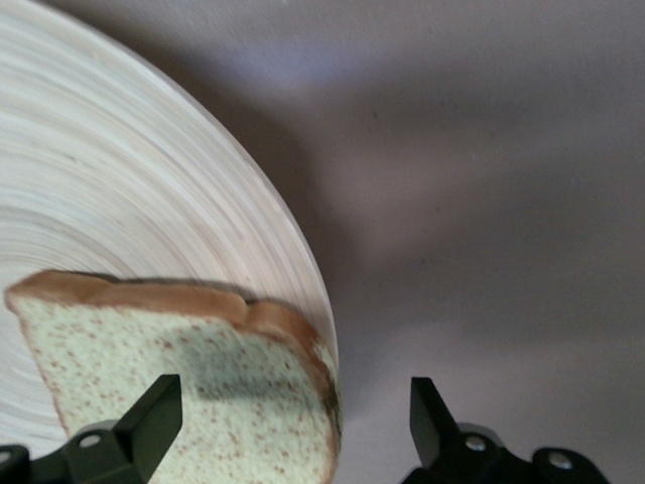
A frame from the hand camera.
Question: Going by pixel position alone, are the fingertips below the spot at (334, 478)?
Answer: No.

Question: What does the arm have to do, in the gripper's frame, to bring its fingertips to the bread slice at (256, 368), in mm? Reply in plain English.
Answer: To touch the bread slice at (256, 368), the robot must shift its gripper 16 millimetres left, 13 millimetres up and 13 millimetres back.

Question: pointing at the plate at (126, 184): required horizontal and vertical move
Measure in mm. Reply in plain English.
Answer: Relative to where the gripper currently aims, the plate at (126, 184) lies 64 millimetres left and 84 millimetres up.

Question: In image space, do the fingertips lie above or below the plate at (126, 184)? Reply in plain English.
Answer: The fingertips appear below the plate at (126, 184) in the image.

